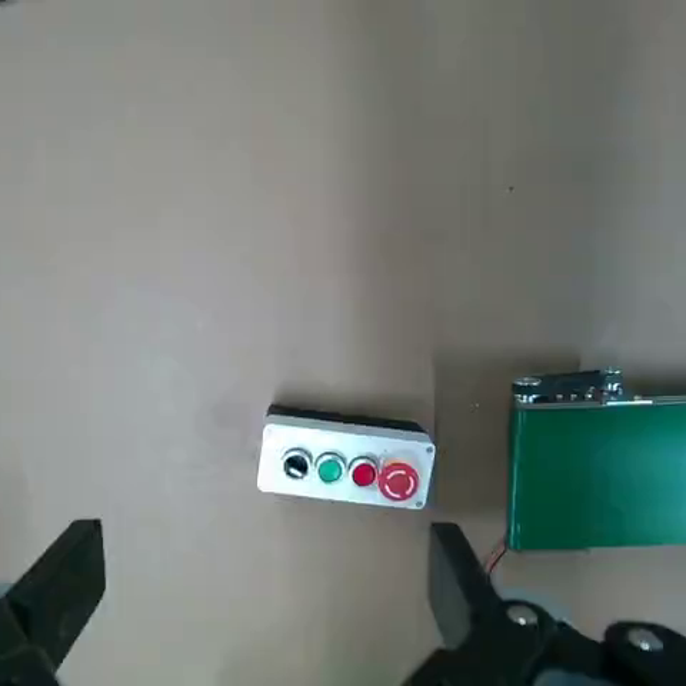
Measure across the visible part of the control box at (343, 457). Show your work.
Real size ≈ 16.9 cm
Opposite edges: (262, 448), (432, 468)
Size in pixels = √((432 - 262)² + (468 - 448)²) = 171 px
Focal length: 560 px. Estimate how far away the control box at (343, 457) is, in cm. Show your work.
Distance from the camera = focal length × real size / size in pixels = 560 × 16.9 / 171 = 55.3 cm
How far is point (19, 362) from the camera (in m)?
0.592
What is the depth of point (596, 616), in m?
0.657
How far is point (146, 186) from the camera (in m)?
0.560
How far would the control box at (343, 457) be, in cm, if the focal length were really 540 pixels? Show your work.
Distance from the camera = focal length × real size / size in pixels = 540 × 16.9 / 171 = 53.4 cm
